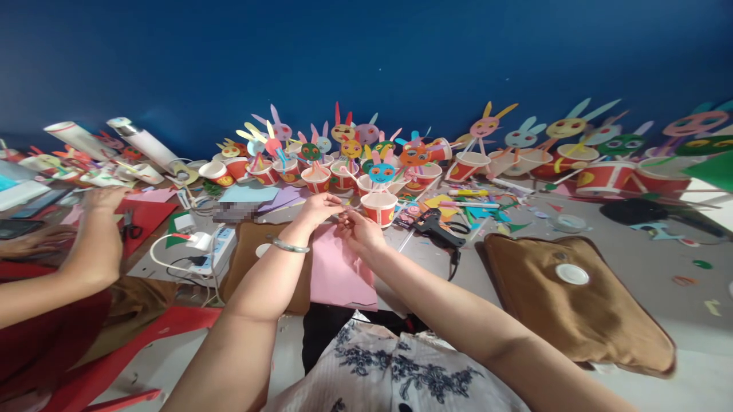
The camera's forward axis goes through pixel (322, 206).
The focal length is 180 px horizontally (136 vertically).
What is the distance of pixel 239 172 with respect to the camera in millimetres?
546

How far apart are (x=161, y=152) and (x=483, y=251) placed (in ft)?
2.975

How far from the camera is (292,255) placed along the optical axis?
0.302 meters

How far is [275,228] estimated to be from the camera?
37.6 cm

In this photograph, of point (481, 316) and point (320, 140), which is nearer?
point (481, 316)

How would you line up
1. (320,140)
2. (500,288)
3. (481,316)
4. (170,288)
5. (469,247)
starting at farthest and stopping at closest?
1. (170,288)
2. (320,140)
3. (469,247)
4. (500,288)
5. (481,316)

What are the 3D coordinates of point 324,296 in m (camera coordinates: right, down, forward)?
(0.003, 0.218, 0.331)

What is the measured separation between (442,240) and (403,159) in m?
0.241

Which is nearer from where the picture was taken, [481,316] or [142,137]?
[481,316]

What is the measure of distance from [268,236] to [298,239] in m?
0.072

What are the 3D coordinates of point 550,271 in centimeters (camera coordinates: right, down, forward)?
(37.7, 14.5, 30.3)

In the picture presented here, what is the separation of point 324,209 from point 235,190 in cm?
34.3

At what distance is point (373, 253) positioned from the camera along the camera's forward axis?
29.9cm

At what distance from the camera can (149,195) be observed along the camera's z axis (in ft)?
1.936

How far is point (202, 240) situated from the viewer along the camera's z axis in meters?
0.363

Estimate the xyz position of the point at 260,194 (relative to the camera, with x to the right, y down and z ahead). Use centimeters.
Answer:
(-18.1, -4.2, 52.9)

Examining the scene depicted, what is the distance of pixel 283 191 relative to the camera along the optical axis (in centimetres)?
53.7

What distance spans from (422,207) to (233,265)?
45.2 centimetres

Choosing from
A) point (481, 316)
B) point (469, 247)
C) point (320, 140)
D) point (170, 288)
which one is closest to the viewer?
point (481, 316)

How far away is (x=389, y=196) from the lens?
38.3 cm

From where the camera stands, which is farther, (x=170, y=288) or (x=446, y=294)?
(x=170, y=288)

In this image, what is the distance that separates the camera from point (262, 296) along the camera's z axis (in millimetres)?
277

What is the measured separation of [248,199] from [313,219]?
0.261 m
